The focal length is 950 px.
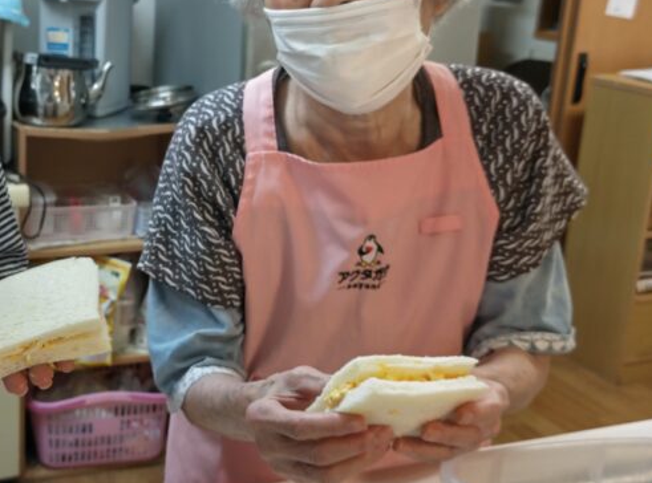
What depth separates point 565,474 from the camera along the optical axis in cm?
112

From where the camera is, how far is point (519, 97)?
4.54 ft

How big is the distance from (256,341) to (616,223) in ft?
8.35

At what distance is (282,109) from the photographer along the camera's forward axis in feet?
4.31

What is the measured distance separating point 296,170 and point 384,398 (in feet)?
1.43

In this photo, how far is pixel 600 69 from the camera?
3.62 m

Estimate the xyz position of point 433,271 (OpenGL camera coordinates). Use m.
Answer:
(0.15, -0.04, -1.33)

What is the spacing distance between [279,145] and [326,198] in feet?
0.31

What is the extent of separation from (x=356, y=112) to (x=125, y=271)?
1493 millimetres

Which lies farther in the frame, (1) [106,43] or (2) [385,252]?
(1) [106,43]

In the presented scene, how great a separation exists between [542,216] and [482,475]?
0.43m

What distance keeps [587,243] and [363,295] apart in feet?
8.42

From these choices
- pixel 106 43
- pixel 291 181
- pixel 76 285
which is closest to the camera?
pixel 76 285

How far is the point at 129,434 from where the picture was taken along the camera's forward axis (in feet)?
9.16

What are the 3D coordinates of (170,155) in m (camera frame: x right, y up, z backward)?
(-0.21, 0.11, -1.26)

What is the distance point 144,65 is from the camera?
315cm

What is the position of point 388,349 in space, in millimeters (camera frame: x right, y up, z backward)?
(85, -149, -1346)

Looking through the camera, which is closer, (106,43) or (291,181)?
(291,181)

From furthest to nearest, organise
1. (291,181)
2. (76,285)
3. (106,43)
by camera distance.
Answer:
(106,43) > (291,181) > (76,285)

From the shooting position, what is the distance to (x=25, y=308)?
3.28 ft

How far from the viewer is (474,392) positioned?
0.97 m

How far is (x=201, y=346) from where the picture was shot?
1200 mm

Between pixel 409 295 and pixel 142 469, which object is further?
pixel 142 469
